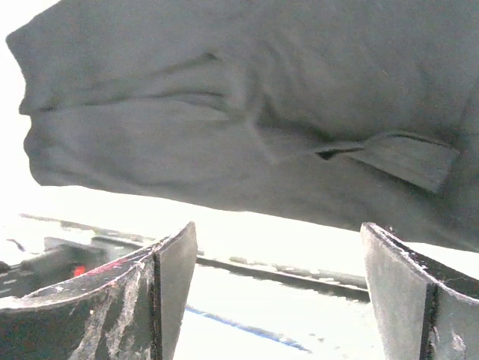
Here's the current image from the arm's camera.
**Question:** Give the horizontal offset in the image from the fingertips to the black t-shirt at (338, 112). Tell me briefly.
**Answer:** Something like 4.3 centimeters right.

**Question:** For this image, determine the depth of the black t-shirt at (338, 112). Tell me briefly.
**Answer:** Roughly 24.1 centimeters.

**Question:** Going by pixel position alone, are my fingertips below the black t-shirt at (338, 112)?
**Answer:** Yes.

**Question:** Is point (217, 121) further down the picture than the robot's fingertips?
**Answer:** No.

